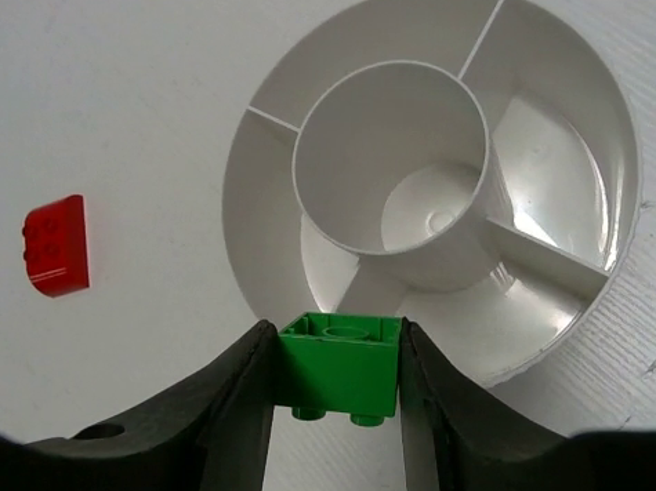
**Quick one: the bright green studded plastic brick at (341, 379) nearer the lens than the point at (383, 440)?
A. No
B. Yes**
B. Yes

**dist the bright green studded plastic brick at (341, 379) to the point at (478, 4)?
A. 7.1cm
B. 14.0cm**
B. 14.0cm

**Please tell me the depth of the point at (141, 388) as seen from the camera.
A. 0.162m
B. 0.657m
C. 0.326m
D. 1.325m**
C. 0.326m

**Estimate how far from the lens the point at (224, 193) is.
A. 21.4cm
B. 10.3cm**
A. 21.4cm

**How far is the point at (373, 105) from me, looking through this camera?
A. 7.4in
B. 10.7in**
A. 7.4in

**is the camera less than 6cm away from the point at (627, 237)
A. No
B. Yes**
A. No

